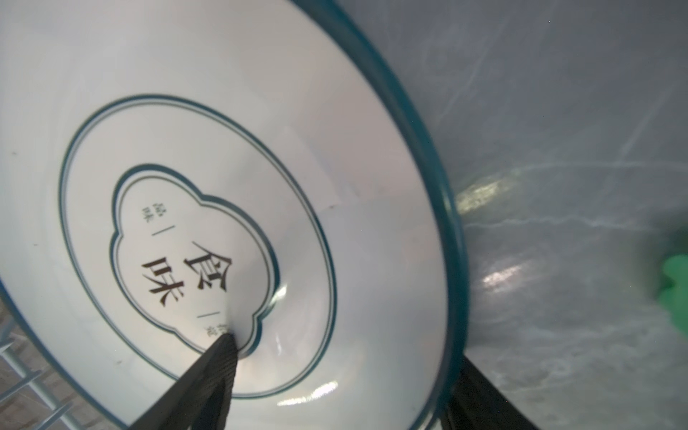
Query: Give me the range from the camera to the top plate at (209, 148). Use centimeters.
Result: The top plate at (209, 148) is at a depth of 7.6 cm.
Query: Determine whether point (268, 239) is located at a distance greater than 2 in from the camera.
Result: Yes.
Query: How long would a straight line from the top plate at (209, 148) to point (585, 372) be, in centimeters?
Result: Point (585, 372) lies at a distance from the top plate at (209, 148) of about 14.7 cm.
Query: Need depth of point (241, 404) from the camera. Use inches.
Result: From where the picture was taken, point (241, 404) is about 4.2 in away.
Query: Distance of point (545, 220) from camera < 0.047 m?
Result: No.
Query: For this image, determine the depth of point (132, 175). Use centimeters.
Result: From the viewpoint of this photo, point (132, 175) is 8.5 cm away.
